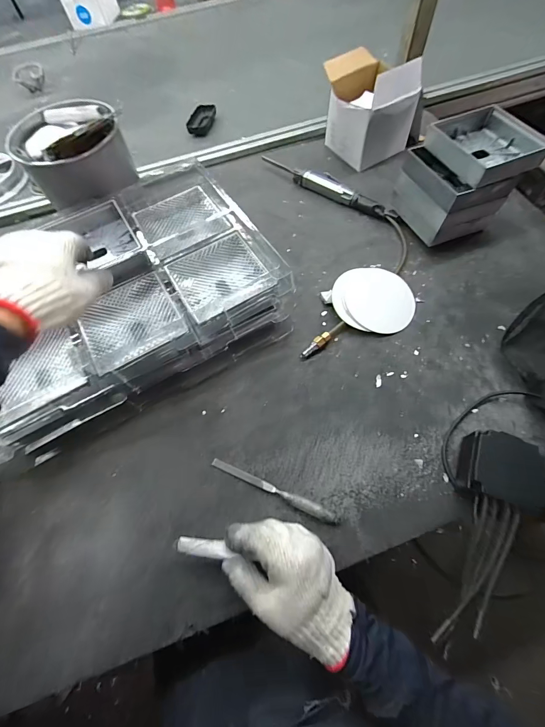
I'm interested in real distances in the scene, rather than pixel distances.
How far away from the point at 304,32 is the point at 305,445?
4.352 ft

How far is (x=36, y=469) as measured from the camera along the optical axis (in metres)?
0.476

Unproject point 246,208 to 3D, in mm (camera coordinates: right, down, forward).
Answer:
(-56, -331, 703)

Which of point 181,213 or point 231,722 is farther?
point 181,213

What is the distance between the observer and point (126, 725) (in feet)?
3.174

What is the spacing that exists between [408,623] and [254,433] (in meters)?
1.076

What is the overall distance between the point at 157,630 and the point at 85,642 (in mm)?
81

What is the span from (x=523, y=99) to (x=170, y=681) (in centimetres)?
152.5

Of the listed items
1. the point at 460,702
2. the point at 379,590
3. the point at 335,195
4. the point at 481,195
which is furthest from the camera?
the point at 379,590

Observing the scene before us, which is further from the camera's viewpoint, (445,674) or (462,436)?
(462,436)

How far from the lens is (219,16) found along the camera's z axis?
3.693ft

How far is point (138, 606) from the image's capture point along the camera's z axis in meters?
0.393

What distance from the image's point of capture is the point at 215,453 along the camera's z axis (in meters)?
0.469

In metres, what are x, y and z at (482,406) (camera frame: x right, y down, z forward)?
(0.308, 0.064, 0.484)

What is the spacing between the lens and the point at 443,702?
11.93 inches

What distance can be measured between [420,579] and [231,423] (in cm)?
101.1

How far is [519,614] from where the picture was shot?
1007 millimetres

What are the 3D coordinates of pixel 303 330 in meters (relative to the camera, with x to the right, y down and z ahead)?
(0.051, -0.056, 0.555)

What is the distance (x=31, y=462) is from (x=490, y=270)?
0.828 metres

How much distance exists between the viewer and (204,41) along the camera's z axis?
108.1cm

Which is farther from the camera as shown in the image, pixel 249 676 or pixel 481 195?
pixel 481 195

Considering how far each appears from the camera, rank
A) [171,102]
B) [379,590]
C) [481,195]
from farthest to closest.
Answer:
[379,590]
[171,102]
[481,195]

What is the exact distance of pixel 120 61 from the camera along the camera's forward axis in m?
1.066
